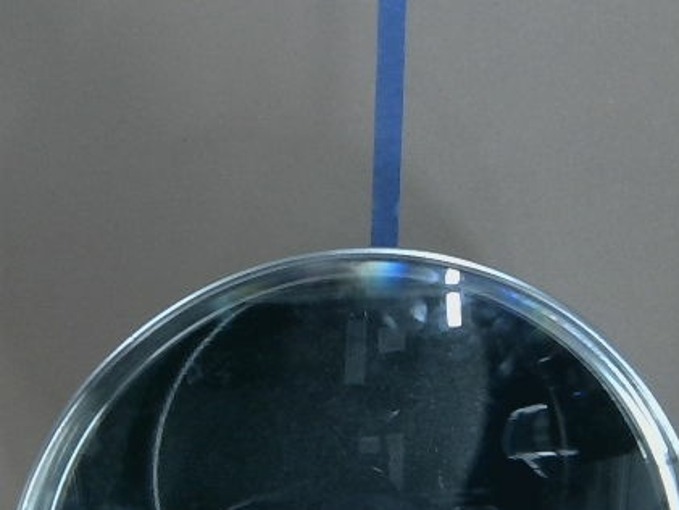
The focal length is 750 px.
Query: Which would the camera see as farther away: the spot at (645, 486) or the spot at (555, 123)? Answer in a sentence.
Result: The spot at (555, 123) is further.
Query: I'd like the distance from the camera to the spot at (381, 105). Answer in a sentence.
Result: I'd estimate 0.267 meters.
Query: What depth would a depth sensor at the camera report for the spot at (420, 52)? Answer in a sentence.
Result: It's about 0.266 meters away.
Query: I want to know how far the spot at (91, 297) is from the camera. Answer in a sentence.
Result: The camera is 0.271 meters from the spot at (91, 297).
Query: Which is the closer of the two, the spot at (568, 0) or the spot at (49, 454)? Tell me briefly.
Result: Going with the spot at (49, 454).
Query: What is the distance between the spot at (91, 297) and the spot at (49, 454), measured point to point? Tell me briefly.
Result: approx 0.074 meters
